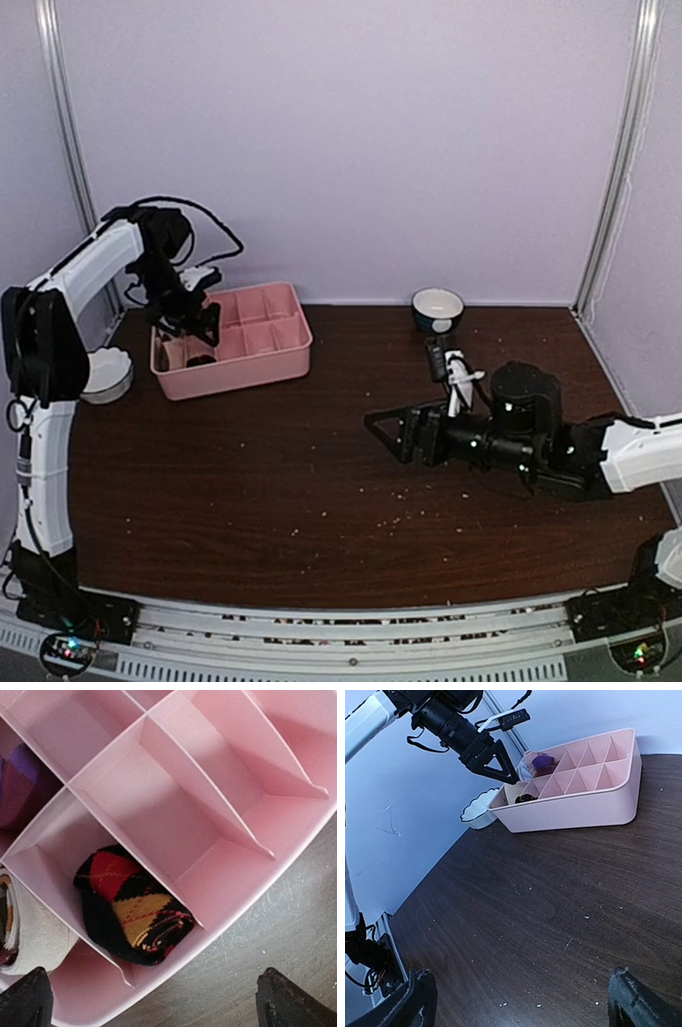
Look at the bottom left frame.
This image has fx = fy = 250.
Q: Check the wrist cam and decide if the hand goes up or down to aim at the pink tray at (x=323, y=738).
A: up
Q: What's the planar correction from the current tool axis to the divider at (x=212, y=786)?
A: 3.2 cm to the right; 6.8 cm up
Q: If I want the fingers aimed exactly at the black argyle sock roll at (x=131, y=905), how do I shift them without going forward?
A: 1.4 cm to the left; 0.2 cm up
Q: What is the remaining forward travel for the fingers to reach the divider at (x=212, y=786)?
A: 7.5 cm
